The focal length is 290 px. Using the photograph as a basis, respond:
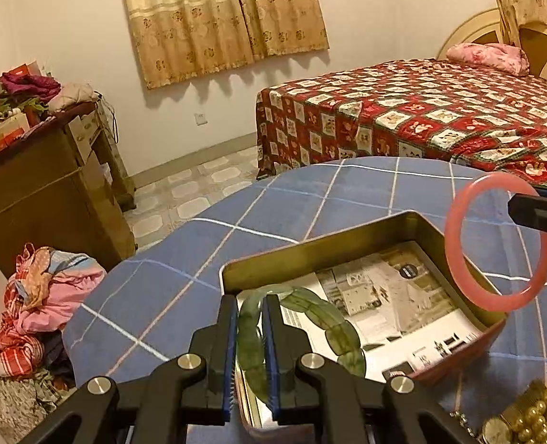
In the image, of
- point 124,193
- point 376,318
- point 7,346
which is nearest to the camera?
point 376,318

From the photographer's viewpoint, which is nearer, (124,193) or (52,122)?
(52,122)

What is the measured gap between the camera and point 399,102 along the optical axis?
75.5cm

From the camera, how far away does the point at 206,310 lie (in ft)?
0.862

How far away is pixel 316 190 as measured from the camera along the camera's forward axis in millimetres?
406

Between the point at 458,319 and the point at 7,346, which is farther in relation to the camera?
the point at 7,346

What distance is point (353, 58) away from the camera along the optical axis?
2.349m

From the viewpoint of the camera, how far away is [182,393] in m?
0.062

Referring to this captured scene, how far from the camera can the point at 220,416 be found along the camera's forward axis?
59mm

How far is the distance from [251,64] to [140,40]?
86.8 cm

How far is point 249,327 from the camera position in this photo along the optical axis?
0.359ft

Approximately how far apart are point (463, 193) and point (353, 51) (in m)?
2.742

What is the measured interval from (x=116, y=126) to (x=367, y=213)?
1942mm

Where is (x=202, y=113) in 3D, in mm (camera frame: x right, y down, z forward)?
(-532, -837, 2106)

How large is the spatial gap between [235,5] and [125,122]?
1.181 m

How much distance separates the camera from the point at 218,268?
311 millimetres

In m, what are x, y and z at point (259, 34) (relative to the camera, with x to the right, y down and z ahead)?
(-0.071, -1.404, 1.877)

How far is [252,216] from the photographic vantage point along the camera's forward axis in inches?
14.95

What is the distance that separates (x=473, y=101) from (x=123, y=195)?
6.487 feet

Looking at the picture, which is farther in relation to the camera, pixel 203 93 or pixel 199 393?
pixel 203 93

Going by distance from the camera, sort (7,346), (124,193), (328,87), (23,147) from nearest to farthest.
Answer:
(7,346), (23,147), (328,87), (124,193)

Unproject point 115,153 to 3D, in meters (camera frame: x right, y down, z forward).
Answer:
(-1.059, -0.471, 1.749)

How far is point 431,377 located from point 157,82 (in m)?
2.155
